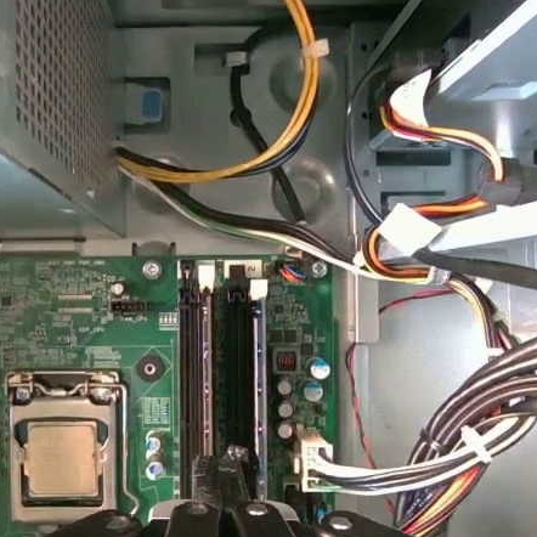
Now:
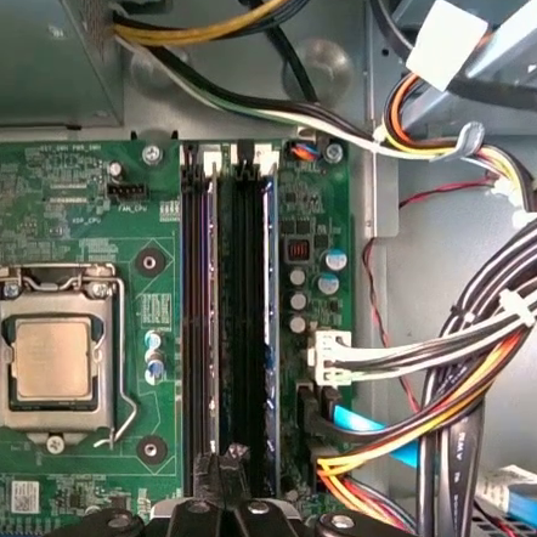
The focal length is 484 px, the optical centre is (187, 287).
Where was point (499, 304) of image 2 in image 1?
[461, 437]
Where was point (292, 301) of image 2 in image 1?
[280, 410]
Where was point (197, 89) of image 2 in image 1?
[193, 214]
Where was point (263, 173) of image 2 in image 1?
[252, 297]
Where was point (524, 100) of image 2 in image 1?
[480, 269]
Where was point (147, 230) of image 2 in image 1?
[147, 338]
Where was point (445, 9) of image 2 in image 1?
[406, 209]
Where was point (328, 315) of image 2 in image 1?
[313, 416]
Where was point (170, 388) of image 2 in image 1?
[169, 483]
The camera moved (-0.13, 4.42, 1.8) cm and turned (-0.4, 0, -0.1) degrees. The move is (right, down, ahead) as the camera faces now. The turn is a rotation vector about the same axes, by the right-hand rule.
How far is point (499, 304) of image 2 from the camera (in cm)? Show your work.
In image 1: (461, 437)
Lens distortion: small
Corrected for the turn = (461, 437) rotated by (0.4, 0, 0.1) degrees = (460, 434)
Disparity in y = 434 - 304 = 130 px
Pixels from centre = 434 - 287 = 147 px
Depth = (focal length * move down - pixels from centre * move ahead) / disparity = (484 * 4.42 - 147 * 1.8) / 130 = (2139.28 - 264.6) / 130 = 1874.68 / 130 = 14.4 cm
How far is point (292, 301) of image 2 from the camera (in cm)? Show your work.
In image 1: (280, 410)
Lens distortion: small
Corrected for the turn = (280, 410) rotated by (0.4, 0, 0.1) degrees = (280, 407)
Disparity in y = 407 - 301 = 106 px
Pixels from centre = 407 - 287 = 120 px
Depth = (focal length * move down - pixels from centre * move ahead) / disparity = (484 * 4.42 - 120 * 1.8) / 106 = (2139.28 - 216) / 106 = 1923.28 / 106 = 18.1 cm
